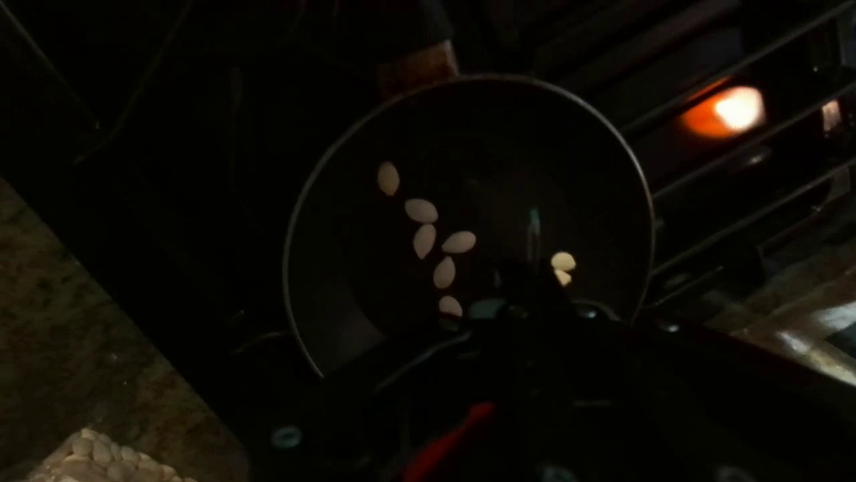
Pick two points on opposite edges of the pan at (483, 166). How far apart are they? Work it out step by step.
True size ≈ 18.0 cm
Edge pixels: (289, 225), (637, 164)
Size in pixels = √((637 − 289)² + (225 − 164)²) = 353 px
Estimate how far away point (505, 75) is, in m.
0.233
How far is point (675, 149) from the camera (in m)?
0.324
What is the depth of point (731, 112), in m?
0.326
